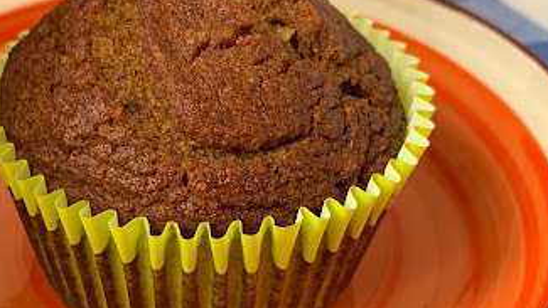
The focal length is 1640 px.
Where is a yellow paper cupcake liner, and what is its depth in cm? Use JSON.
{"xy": [206, 265], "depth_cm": 28.7}
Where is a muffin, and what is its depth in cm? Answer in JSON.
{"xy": [201, 145], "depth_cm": 28.6}
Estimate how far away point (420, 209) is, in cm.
33.3
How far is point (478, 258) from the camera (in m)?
0.317
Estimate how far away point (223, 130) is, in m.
0.285
